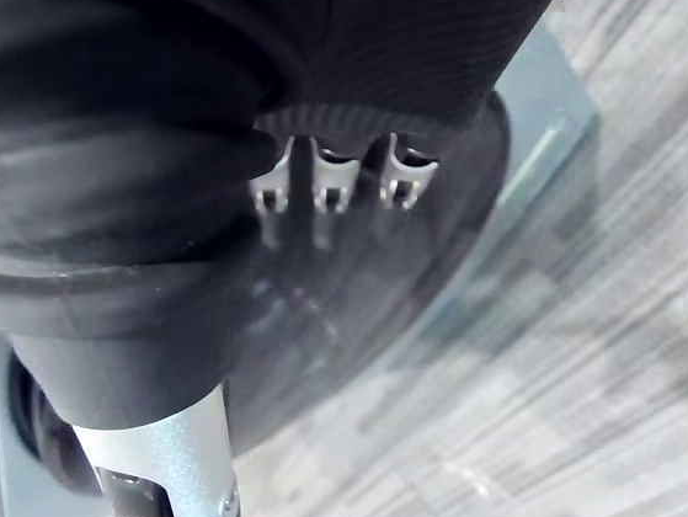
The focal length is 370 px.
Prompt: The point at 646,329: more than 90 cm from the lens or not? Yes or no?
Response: no

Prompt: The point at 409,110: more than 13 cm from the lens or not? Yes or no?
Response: no

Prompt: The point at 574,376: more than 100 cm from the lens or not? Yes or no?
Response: no

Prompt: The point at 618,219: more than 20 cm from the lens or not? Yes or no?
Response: yes

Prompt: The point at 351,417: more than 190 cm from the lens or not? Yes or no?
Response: no

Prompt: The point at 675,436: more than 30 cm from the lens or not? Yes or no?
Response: yes

